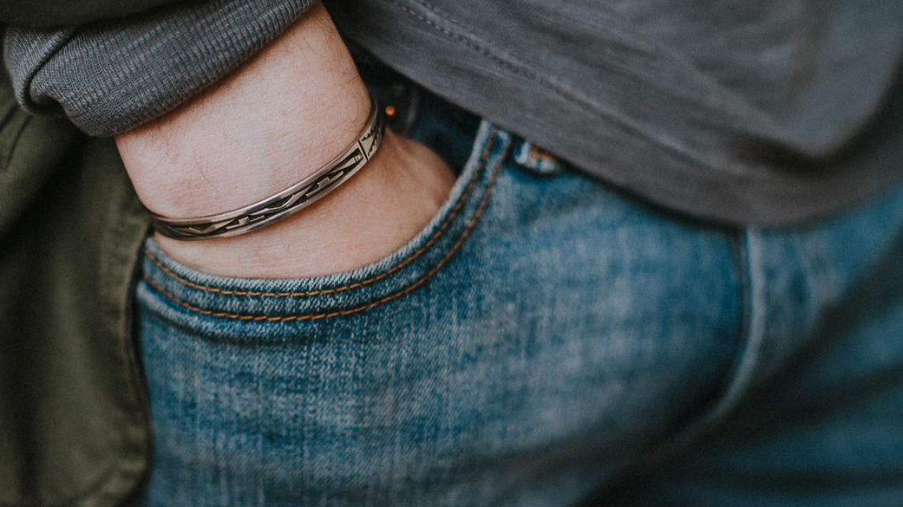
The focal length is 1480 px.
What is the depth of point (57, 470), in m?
0.474
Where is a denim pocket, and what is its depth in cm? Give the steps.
Pixel: (330, 286)
Edges: (146, 307), (490, 196)
Size in the image = √((490 − 146)² + (307 − 196)²) = 361 px
Actual size ≈ 10.5 cm
Depth = focal length × actual size / size in the image = 1480 × 10.5 / 361 = 43.0 cm
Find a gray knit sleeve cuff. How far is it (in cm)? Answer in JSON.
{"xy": [161, 49], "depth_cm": 40.8}
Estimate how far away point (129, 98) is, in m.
0.411
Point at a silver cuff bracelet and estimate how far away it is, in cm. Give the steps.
Pixel: (286, 196)
Edges: (182, 241), (384, 136)
Size in the image = √((384 − 182)² + (241 − 136)²) = 228 px
Actual size ≈ 6.5 cm
Depth = focal length × actual size / size in the image = 1480 × 6.5 / 228 = 42.2 cm
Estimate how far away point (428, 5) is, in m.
0.454
